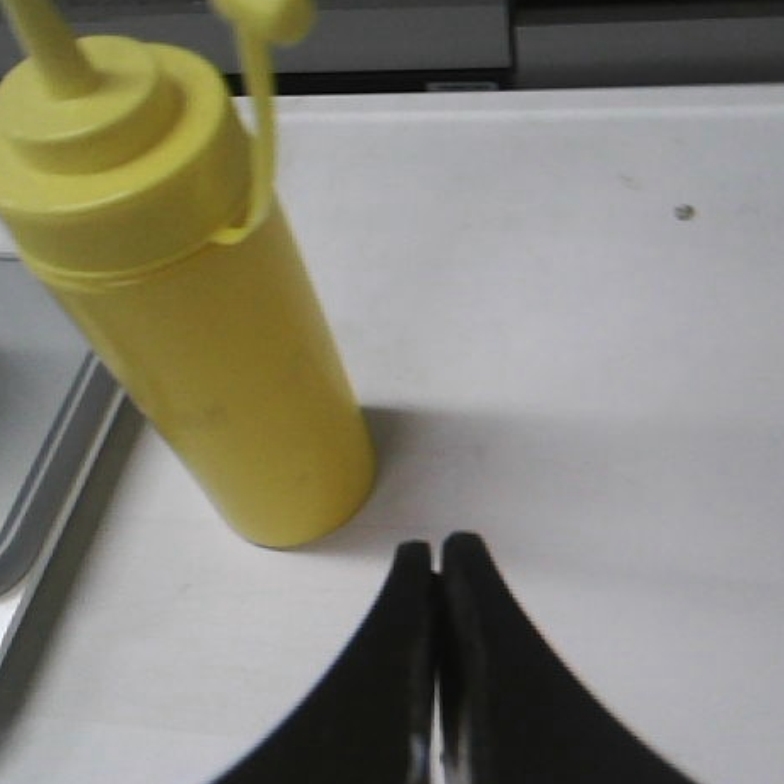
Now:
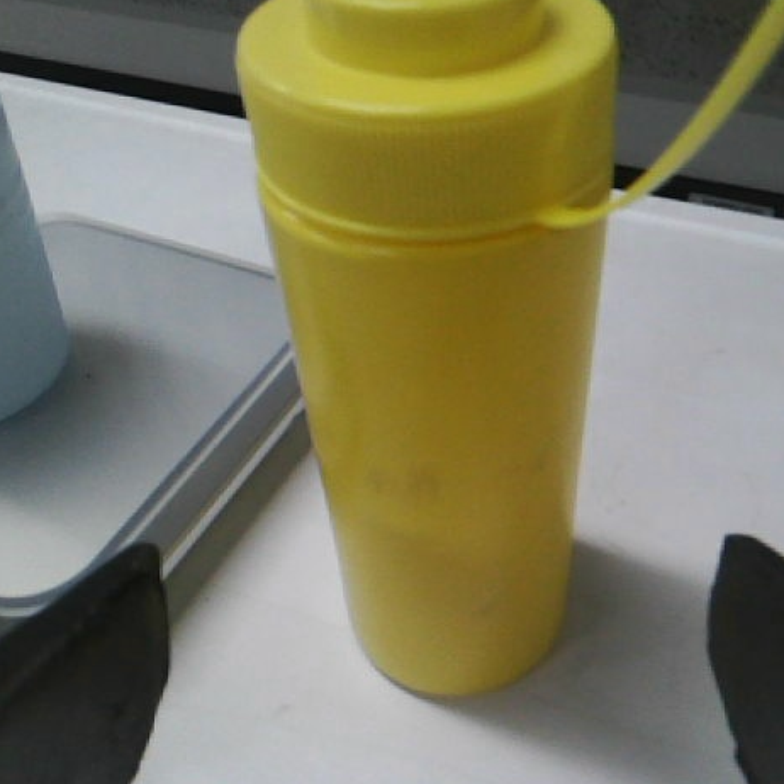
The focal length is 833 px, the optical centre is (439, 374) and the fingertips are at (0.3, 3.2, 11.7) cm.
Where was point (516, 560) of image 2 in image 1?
[309, 442]
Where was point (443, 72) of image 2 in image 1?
[114, 163]
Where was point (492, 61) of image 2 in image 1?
[145, 146]
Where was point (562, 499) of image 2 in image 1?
[331, 390]
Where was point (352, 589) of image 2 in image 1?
[206, 493]
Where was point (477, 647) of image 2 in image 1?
[308, 505]
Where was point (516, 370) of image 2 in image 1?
[246, 330]
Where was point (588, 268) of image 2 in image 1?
[272, 252]
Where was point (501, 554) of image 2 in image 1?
[295, 441]
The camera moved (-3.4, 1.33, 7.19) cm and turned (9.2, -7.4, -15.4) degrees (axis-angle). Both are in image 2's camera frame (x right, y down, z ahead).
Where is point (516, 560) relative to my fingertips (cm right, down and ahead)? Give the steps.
In image 1: (309, 442)
Lens distortion: small
Corrected for the turn = (309, 442) rotated by (-9.2, 7.4, 15.4) degrees = (383, 553)
Disparity in x = 383 - 516 = -133 px
Pixels from centre = 383 - 439 = -56 px
Depth = (focal length * move right - pixels from centre * move ahead) / disparity = (833 * (-3.4) - (-56) * 7.19) / (-133) = (-2832.2 - (-402.64)) / (-133) = -2429.56 / (-133) = 18.3 cm
Right of the camera = (x - centre x) * depth / focal length = (516 - 439) * 18.3 / 833 = 1.7 cm
Down from the camera = (y - centre y) * depth / focal length = (560 - 374) * 18.3 / 833 = 4.1 cm
From the fingertips = (right, down, depth) - fingertips = (1.7, 4.1, 18.3) - (0.3, 3.2, 11.7) = (1.4, 0.9, 6.6) cm
Between the fingers? no
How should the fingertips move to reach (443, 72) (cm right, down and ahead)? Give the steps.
In image 1: (114, 163)
Lens distortion: small
Corrected for the turn = (114, 163) rotated by (-9.2, 7.4, 15.4) degrees = (285, 246)
Disparity in y = 246 - 72 = 174 px
Pixels from centre = 246 - 374 = -128 px
Depth = (focal length * move down - pixels from centre * move ahead) / disparity = (833 * 1.33 - (-128) * 7.19) / 174 = (1107.89 - (-920.32)) / 174 = 2028.21 / 174 = 11.7 cm
Right of the camera = (x - centre x) * depth / focal length = (443 - 439) * 11.7 / 833 = 0.1 cm
Down from the camera = (y - centre y) * depth / focal length = (72 - 374) * 11.7 / 833 = -4.2 cm
From the fingertips = (right, down, depth) - fingertips = (0.1, -4.2, 11.7) - (0.3, 3.2, 11.7) = (-0.2, -7.4, 0.0) cm
Between the fingers? no
